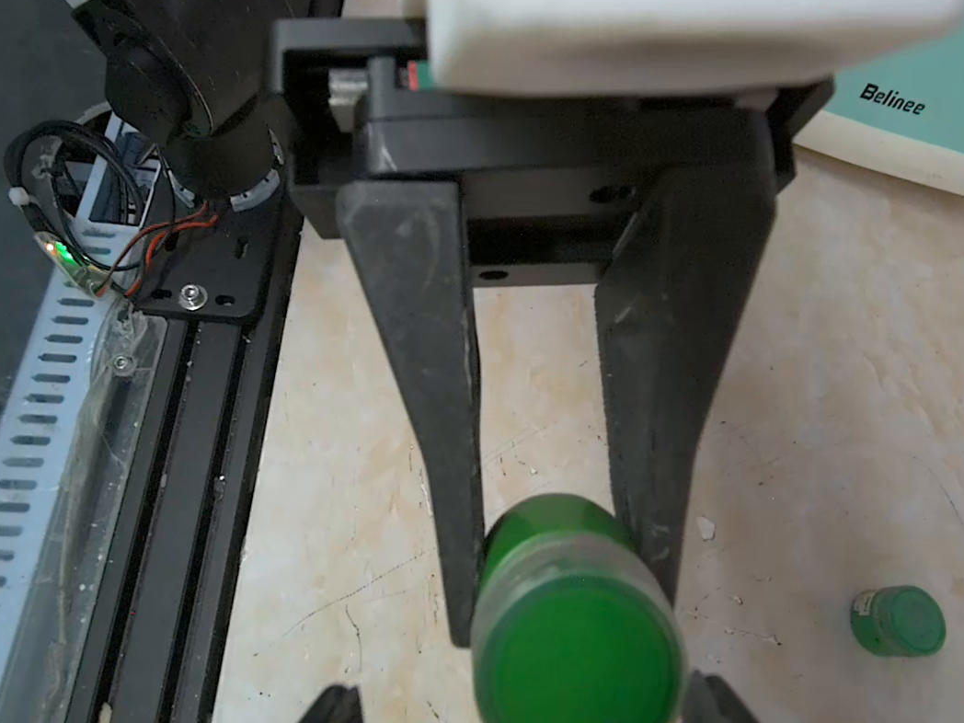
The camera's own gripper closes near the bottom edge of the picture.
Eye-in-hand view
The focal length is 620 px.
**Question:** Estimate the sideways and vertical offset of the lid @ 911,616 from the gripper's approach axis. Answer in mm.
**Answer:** Right: 208 mm; down: 172 mm

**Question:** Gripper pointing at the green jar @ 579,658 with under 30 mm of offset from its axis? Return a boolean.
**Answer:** True

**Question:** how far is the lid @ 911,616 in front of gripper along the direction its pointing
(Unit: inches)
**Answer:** Around 7.0 in

